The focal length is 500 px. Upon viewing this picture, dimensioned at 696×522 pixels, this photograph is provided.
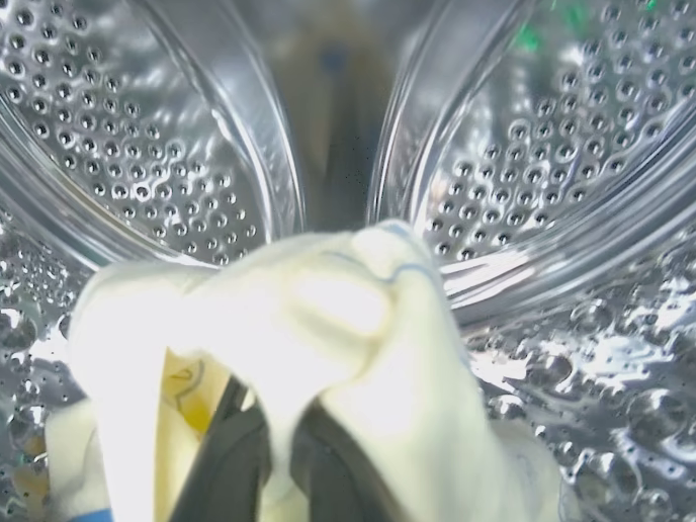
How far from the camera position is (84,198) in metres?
0.317

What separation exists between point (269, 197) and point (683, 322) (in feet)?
0.823

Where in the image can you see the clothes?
[333,331]

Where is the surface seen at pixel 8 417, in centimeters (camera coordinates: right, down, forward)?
(-17.0, 7.9, 22.7)

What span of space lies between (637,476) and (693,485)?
2.2 centimetres

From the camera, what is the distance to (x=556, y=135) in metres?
0.334

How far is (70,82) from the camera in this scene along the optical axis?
0.278 meters

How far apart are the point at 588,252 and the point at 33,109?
1.215 feet

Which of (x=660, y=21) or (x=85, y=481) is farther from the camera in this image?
(x=660, y=21)

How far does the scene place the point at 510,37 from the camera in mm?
294

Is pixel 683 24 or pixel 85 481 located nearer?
pixel 85 481

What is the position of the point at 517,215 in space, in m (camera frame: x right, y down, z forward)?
(0.117, -0.031, 0.365)

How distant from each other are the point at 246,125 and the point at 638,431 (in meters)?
0.274

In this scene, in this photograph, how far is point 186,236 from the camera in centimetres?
34.7

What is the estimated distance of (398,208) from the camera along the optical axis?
0.349 metres

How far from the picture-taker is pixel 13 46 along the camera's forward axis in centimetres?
26.2

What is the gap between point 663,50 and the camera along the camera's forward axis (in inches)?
11.92

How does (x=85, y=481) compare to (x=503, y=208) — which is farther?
(x=503, y=208)
